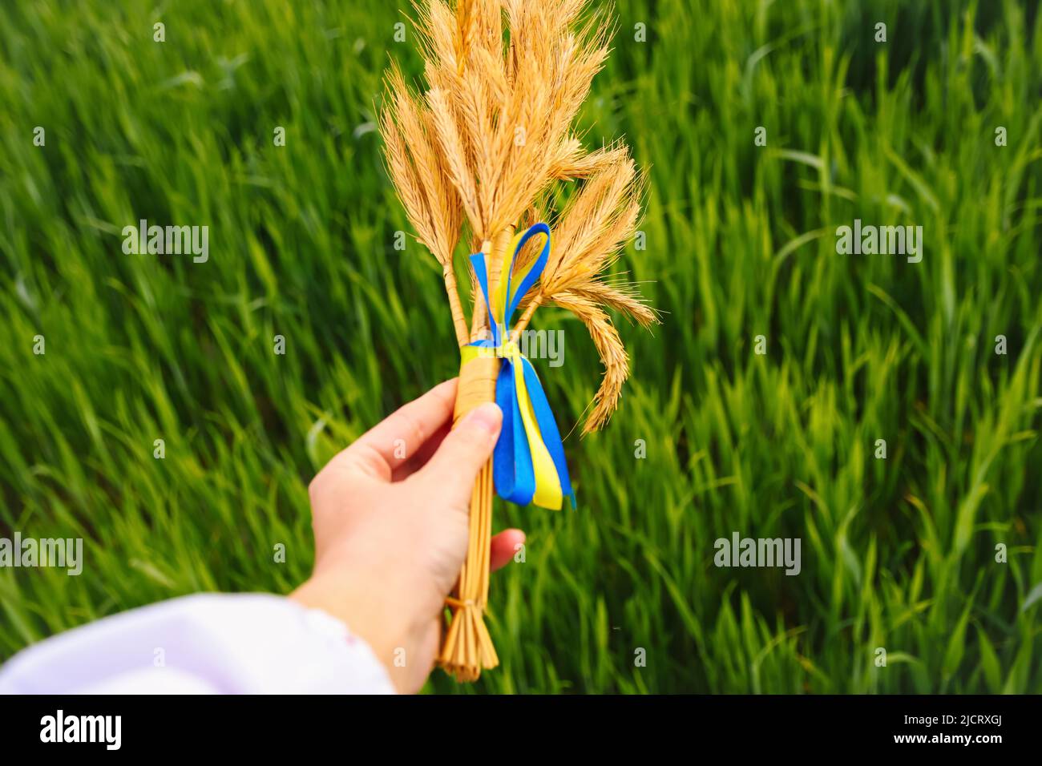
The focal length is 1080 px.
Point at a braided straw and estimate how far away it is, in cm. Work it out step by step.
Location: (478, 550)
Edge pixels: (469, 678), (482, 356)
Size in the image = √((482 − 469)² + (678 − 356)²) = 322 px
Real size ≈ 17.8 cm
Distance = focal length × real size ÷ size in the image = 1080 × 17.8 ÷ 322 = 59.7 cm
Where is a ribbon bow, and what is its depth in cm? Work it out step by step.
Location: (522, 392)
Edge pixels: (514, 238), (537, 505)
Size in the image = √((537 − 514)² + (505 − 238)²) = 268 px
Real size ≈ 15.2 cm
Distance = focal length × real size ÷ size in the image = 1080 × 15.2 ÷ 268 = 61.3 cm
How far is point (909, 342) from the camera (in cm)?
79.3
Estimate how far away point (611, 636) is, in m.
0.737
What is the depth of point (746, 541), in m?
0.741
